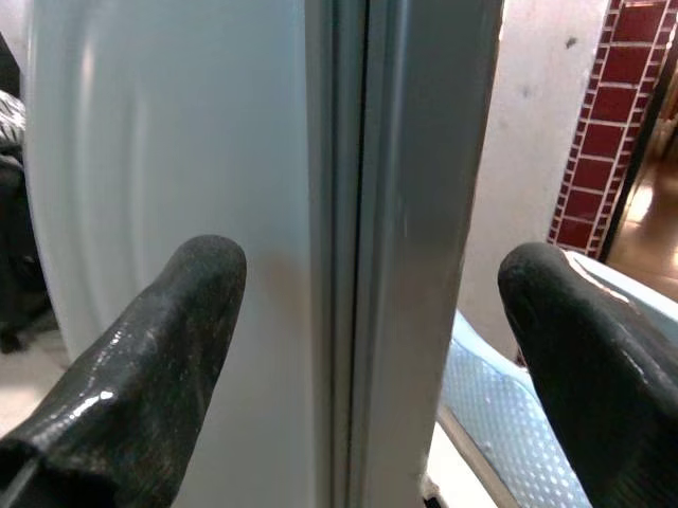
How far back from the lens is the spot at (630, 378) (cm)? No need to be exact. Just the number.
6
How far back from the lens is the spot at (421, 109) (cm)? No need to be exact. Just the number.
9
How far back from the lens is the spot at (660, 51) (cm)? No need to be exact. Just the number.
52
How far back from the lens is the spot at (326, 211) (cm)? No need to be exact. Just the number.
11
How far back from the lens is the spot at (374, 70) (cm)? No need to be exact. Just the number.
9
How far back from the lens is the spot at (433, 339) (cm)? No need to be exact. Just the number.
13
Estimate depth: the spot at (385, 381). In cm, please. No need to be exact. Just the number.
13
